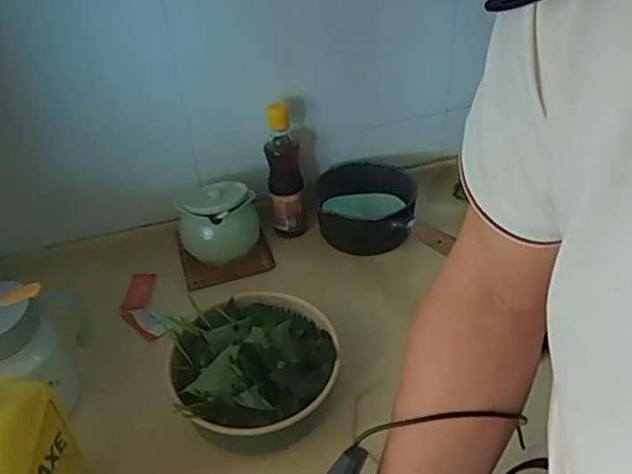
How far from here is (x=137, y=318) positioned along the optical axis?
82.3 cm

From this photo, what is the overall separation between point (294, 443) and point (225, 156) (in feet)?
1.82

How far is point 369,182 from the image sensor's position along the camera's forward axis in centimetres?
100.8

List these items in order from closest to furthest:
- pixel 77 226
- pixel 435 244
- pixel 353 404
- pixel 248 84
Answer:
pixel 353 404 → pixel 435 244 → pixel 248 84 → pixel 77 226

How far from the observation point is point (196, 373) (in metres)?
0.68

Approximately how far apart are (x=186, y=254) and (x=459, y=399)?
1.895 ft

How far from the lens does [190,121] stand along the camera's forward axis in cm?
91.9

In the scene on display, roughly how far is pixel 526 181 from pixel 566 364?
106 mm

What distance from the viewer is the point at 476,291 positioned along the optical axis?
1.428 ft

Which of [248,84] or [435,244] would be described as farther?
[248,84]

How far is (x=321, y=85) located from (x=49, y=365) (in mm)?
581

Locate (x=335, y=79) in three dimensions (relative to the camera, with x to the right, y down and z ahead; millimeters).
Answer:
(33, -269, 983)

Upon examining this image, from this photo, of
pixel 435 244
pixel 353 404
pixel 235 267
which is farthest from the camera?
pixel 235 267

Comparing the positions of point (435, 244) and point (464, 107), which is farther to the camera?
point (464, 107)

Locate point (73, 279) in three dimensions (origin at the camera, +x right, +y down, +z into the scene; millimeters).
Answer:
(-392, 69, 935)

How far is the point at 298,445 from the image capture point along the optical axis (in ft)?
2.21

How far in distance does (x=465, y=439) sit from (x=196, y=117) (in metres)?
0.67

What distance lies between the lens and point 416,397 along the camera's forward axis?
1.429 feet

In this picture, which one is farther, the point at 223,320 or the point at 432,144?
the point at 432,144

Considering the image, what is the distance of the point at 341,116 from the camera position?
0.97 m

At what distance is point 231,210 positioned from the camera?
84.4 cm

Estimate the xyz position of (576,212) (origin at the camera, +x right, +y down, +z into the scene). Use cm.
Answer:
(12.5, -1.2, 27.7)

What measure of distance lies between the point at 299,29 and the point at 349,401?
59.8cm
